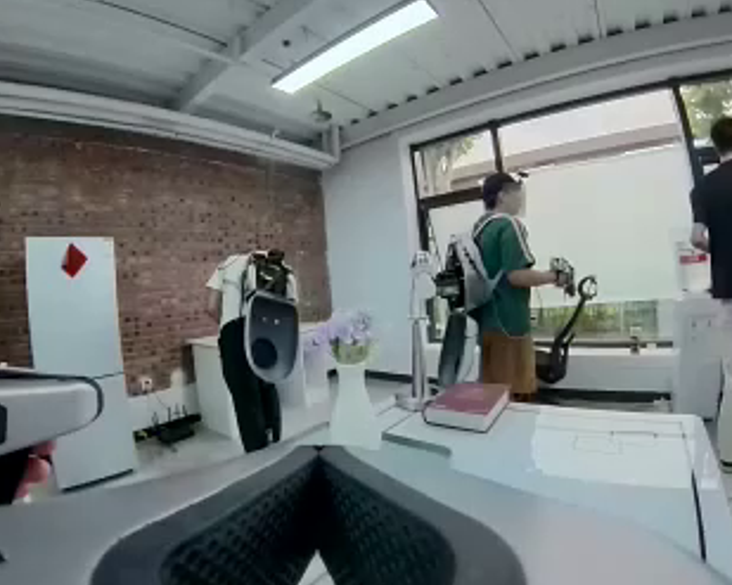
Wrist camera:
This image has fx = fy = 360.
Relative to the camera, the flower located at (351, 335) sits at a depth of 65 cm.
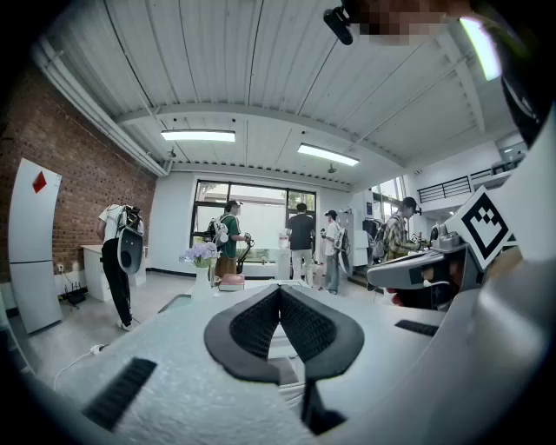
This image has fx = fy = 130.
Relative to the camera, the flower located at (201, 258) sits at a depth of 48 cm.
